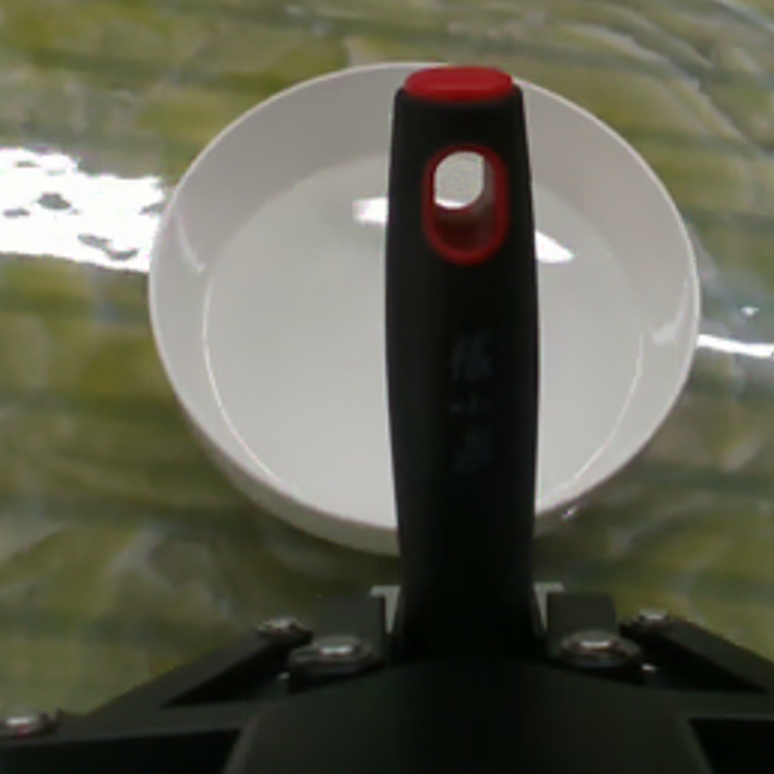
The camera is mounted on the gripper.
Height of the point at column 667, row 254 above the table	72 mm.
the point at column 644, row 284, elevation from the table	58 mm.
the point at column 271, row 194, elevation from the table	48 mm.
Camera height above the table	466 mm.
